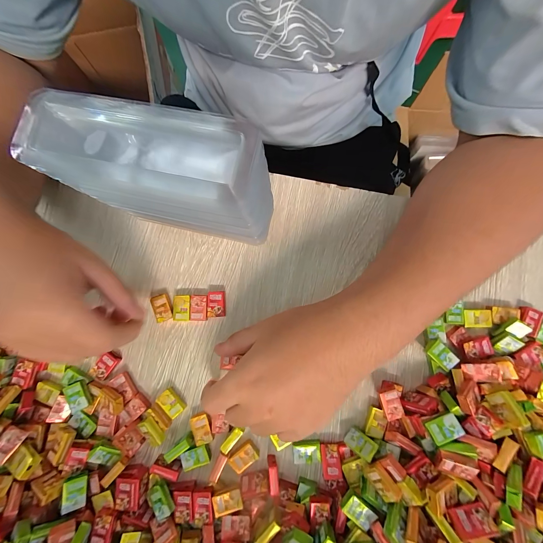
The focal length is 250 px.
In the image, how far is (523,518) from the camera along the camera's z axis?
183mm

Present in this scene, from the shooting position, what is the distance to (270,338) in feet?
0.62

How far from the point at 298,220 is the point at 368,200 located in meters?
0.08

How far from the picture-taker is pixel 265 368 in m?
0.18

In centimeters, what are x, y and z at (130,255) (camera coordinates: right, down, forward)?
(-14.9, -1.7, 26.2)

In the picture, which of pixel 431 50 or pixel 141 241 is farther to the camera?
pixel 431 50

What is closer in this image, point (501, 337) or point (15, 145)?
point (15, 145)

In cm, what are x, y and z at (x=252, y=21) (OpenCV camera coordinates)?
(-1.8, -22.7, 22.5)

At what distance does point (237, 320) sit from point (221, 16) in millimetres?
283

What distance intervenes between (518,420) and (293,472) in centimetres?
19.5

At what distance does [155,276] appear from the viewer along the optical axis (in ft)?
0.85

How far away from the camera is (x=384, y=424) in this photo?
0.23 m

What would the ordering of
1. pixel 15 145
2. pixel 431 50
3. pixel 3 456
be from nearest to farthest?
pixel 15 145
pixel 3 456
pixel 431 50

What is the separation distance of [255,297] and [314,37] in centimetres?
25.5

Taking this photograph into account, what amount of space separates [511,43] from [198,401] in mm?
387

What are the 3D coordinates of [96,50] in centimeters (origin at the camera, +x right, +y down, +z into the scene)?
(-39.9, -50.5, 56.6)

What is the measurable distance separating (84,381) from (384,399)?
288 mm

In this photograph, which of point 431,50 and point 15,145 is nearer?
point 15,145

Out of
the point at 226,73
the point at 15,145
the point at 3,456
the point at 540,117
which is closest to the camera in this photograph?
the point at 15,145

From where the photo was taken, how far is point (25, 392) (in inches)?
9.34

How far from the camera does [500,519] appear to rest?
0.18m

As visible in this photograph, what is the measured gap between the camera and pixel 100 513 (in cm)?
21.7

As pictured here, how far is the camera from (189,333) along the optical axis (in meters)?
0.25
